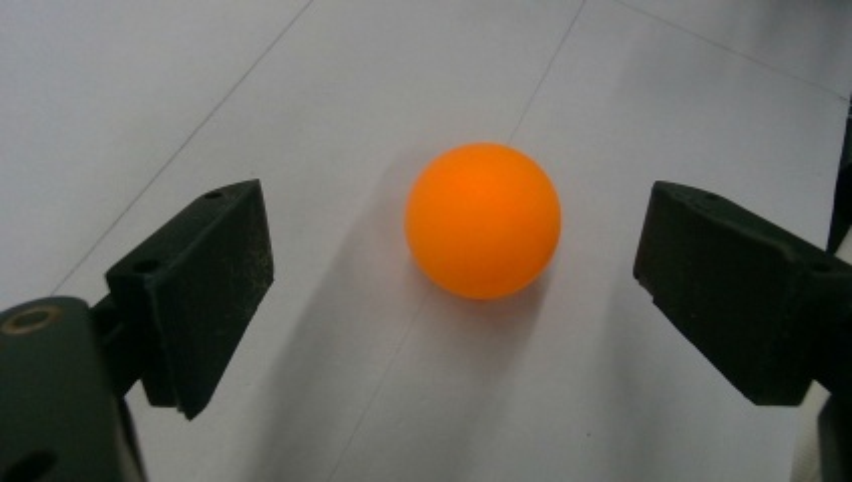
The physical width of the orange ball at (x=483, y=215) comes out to 3.7cm.
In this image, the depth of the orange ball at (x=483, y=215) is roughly 9.9cm.
